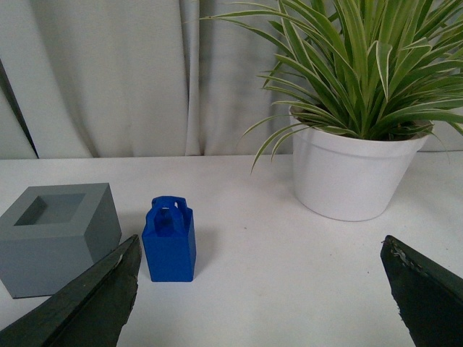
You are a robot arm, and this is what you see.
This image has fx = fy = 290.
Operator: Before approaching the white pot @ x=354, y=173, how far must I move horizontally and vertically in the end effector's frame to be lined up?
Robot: right: 14.5 cm, then down: 10.7 cm
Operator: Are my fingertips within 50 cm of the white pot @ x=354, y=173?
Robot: yes
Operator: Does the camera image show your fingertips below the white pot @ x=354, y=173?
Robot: yes
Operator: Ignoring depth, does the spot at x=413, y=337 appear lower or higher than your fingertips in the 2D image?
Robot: lower
